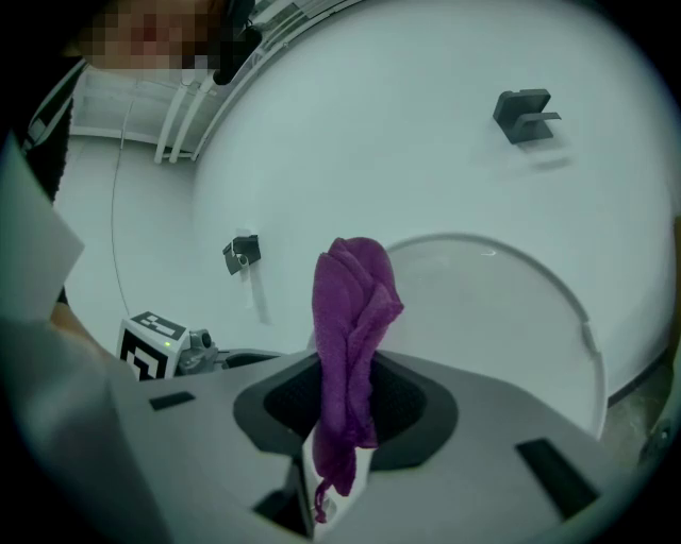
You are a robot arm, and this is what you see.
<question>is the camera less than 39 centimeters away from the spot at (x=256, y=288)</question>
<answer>no</answer>
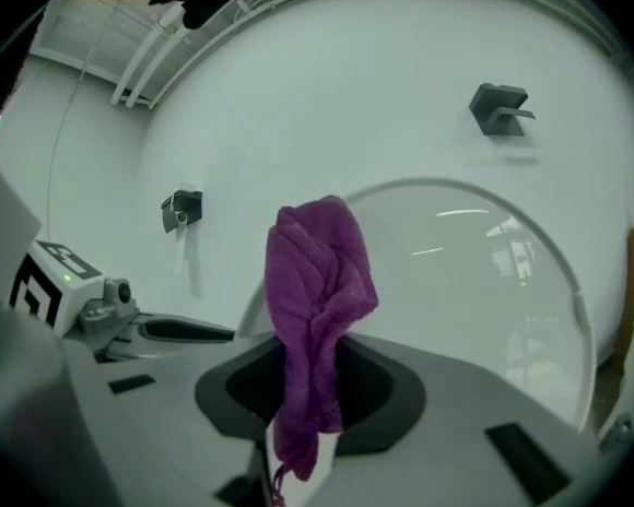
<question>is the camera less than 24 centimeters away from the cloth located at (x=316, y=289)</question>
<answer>yes</answer>
